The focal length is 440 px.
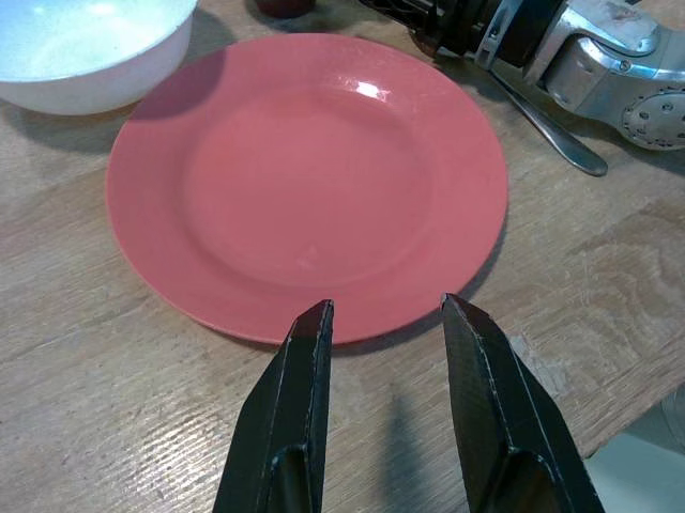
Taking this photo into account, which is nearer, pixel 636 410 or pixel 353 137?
pixel 636 410

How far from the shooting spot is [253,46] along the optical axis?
27.3cm

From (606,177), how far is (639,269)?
0.058 meters

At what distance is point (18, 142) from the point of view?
0.242m

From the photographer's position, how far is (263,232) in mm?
213

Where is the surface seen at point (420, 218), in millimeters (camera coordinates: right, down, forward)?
(37, -19, 217)

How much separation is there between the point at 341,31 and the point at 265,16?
2.29 inches

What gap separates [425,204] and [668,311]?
0.124 meters

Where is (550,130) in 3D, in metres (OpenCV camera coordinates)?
(0.122, -0.075, 0.259)

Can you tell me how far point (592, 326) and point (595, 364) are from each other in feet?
0.060

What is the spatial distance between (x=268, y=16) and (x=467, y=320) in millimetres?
310

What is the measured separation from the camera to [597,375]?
188 millimetres

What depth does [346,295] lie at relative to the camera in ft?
0.630

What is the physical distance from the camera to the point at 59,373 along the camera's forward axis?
179 millimetres

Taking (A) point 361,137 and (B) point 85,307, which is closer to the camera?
(B) point 85,307

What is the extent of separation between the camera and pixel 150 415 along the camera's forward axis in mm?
174

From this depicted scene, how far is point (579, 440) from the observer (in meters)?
0.174

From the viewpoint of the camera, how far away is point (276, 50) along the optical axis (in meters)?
0.275

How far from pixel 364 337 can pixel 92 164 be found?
178mm

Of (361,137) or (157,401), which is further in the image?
(361,137)

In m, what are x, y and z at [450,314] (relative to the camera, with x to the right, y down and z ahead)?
(0.023, 0.013, 0.098)
